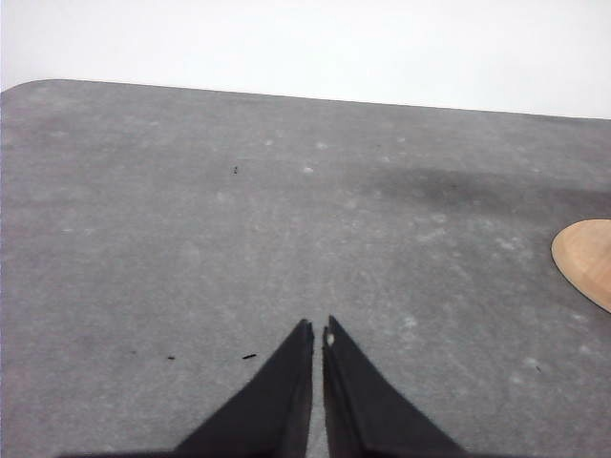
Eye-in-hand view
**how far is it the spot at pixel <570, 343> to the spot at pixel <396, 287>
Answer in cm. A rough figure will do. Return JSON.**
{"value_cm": 12}

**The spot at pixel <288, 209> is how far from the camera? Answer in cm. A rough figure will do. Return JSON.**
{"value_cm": 40}

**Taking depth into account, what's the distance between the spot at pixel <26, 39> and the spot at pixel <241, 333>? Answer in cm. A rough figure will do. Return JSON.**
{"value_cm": 64}

